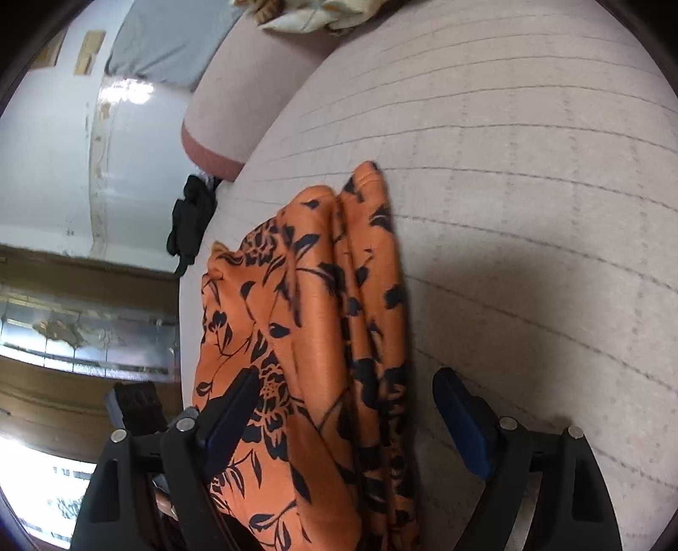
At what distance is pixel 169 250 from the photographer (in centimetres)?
71.0

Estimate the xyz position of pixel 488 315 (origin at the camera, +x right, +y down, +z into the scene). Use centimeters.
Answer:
(6.5, 0.8, 10.4)

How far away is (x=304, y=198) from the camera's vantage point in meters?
0.156

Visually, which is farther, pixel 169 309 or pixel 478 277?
pixel 169 309

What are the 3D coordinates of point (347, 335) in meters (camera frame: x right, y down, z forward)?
(0.002, 0.018, 0.126)

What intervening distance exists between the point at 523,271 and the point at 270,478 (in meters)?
0.170

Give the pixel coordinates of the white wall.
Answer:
(46, 153)

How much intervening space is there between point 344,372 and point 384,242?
2.97 inches

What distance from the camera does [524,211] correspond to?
0.094 meters

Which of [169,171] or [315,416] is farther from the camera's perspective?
[169,171]

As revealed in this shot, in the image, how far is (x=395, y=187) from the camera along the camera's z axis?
0.155m

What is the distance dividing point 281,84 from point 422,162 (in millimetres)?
480

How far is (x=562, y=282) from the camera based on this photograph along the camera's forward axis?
7.9 cm

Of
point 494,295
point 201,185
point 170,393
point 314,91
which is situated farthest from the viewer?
point 170,393

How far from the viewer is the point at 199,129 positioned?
470mm

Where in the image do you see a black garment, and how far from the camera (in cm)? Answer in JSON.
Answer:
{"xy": [190, 216], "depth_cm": 60.6}

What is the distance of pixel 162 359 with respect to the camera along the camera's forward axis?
1.028 meters

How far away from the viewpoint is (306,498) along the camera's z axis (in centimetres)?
8.6

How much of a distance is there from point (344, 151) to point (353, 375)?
18.9 cm
